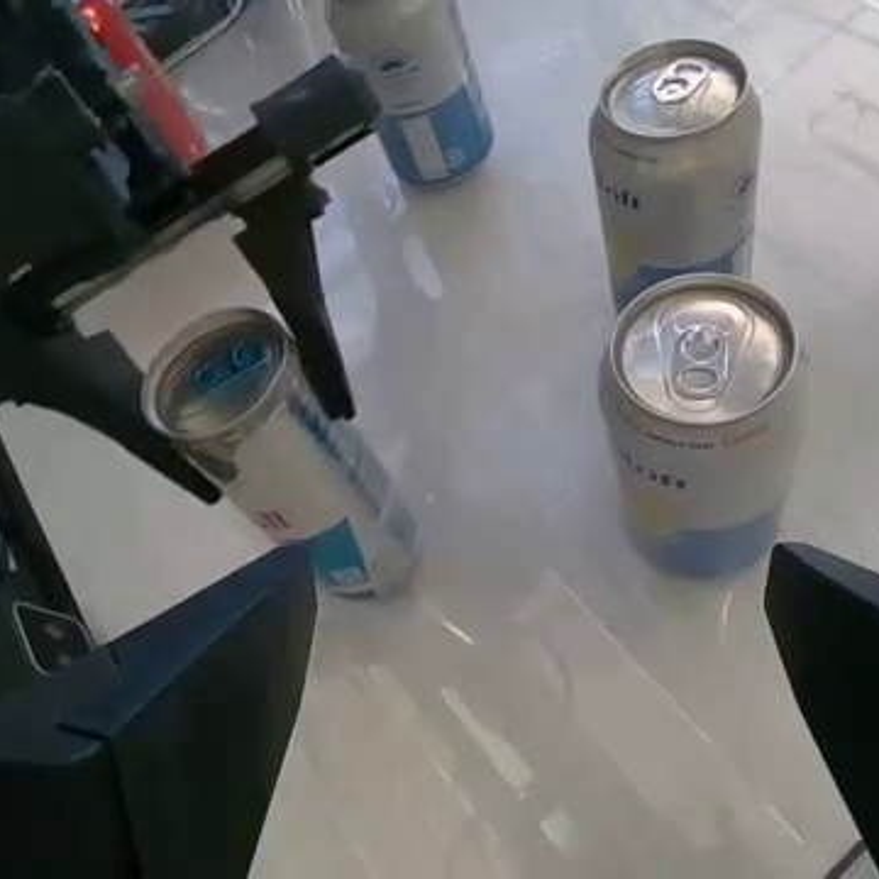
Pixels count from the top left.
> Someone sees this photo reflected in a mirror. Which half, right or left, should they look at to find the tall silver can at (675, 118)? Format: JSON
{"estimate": "left"}
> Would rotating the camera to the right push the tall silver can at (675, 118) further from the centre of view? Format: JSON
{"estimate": "no"}
